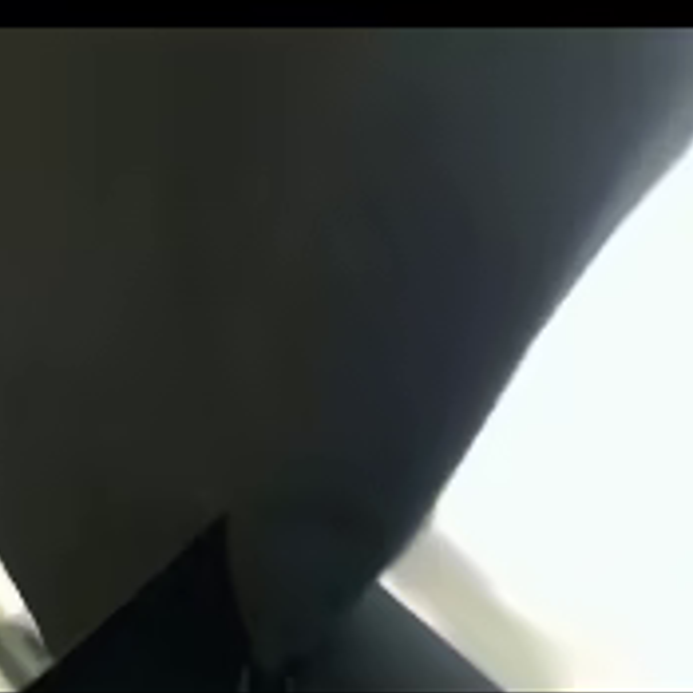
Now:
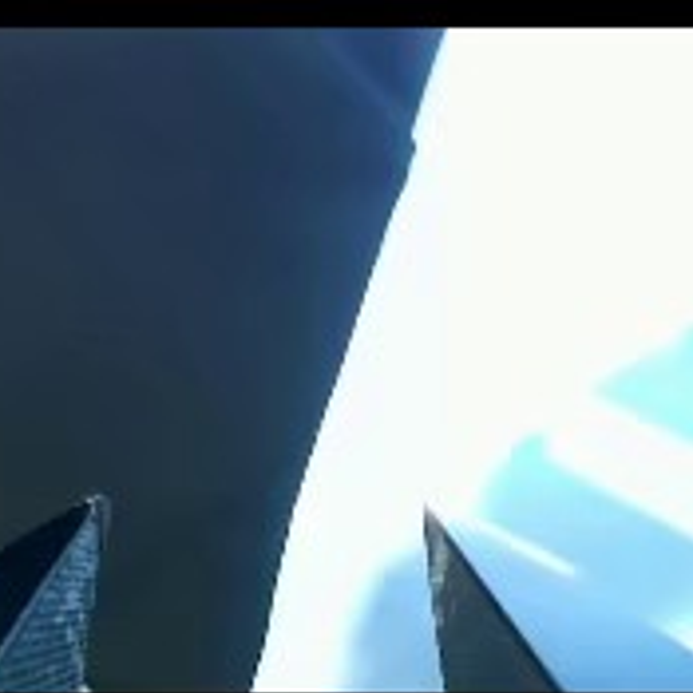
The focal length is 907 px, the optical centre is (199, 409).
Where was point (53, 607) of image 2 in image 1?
on the gripper
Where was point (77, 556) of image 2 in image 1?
on the gripper
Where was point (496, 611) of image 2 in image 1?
on the gripper
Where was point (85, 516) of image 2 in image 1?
on the gripper
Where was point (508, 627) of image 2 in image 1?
on the gripper
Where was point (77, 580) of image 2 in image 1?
on the gripper
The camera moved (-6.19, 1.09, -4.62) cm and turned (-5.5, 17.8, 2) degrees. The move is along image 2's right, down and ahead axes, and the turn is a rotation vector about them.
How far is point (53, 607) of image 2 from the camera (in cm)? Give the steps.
Match in image 1: it moves with the camera, so can't triangulate
Depth by eye ~ 14.2 cm
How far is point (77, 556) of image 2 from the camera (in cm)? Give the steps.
Match in image 1: it moves with the camera, so can't triangulate
Depth by eye ~ 15.2 cm
